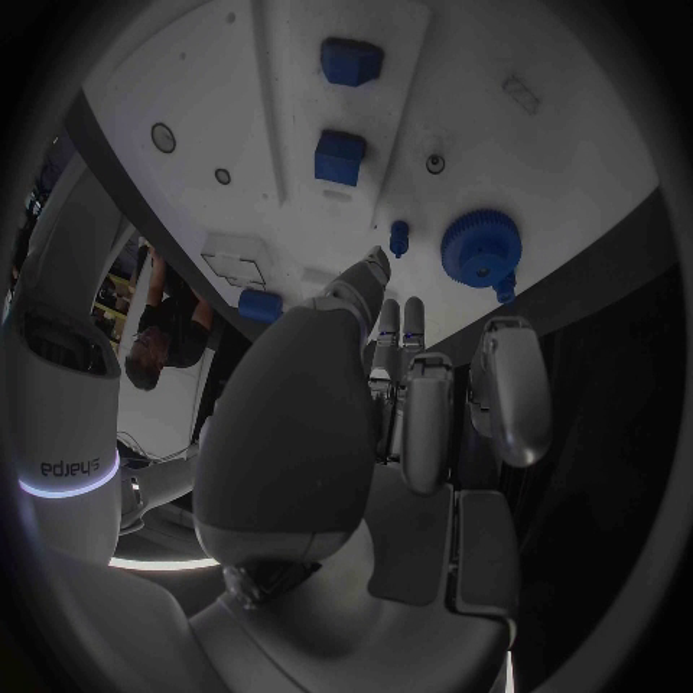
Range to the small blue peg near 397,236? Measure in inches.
approx. 5.1 inches

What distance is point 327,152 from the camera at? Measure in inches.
approx. 2.9 inches

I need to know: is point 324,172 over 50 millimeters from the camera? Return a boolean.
true

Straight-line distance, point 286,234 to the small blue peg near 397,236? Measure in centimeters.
approx. 9.6 centimeters

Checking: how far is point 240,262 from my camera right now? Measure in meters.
approx. 0.167 meters

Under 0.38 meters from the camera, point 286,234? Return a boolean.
true

